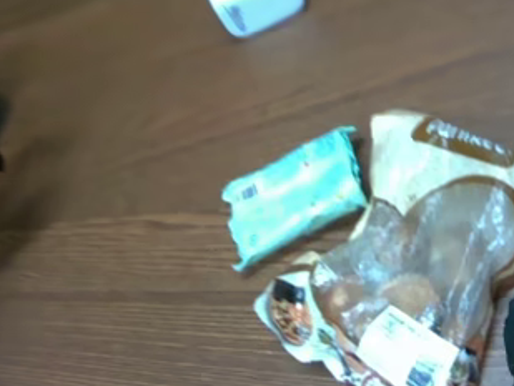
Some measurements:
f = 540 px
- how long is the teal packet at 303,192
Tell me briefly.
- Around 11.4 centimeters, longest side.
